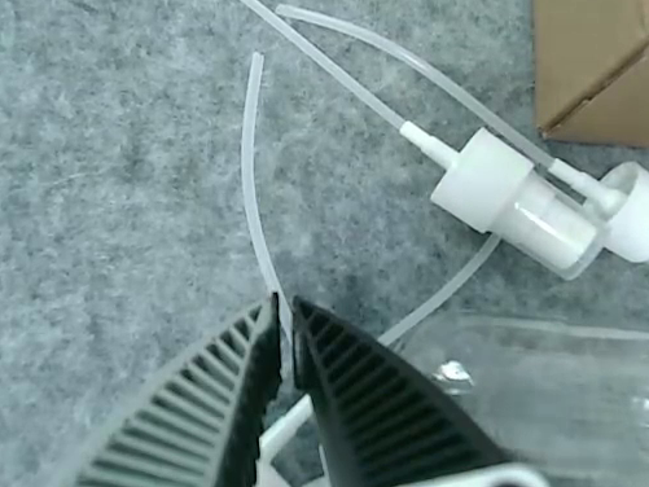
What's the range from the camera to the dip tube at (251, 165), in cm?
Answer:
17.7 centimetres
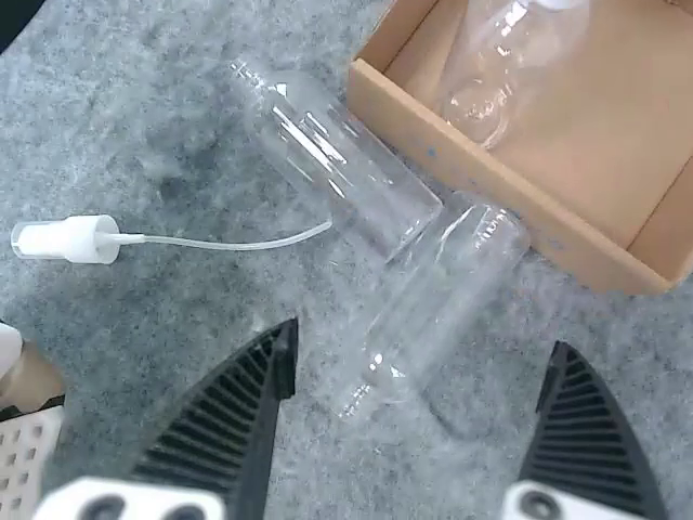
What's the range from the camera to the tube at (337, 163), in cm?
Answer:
24.3 centimetres
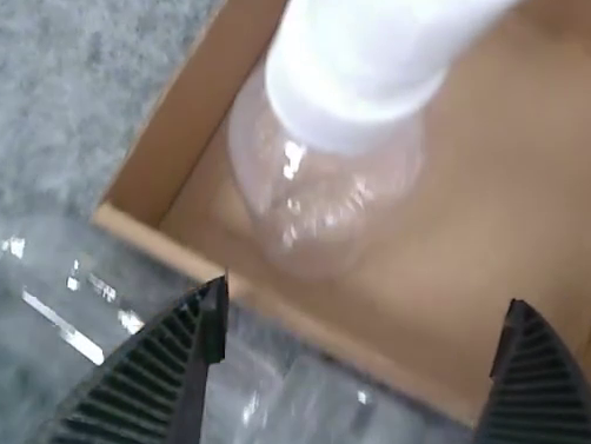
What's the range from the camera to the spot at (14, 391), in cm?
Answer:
18.6 centimetres
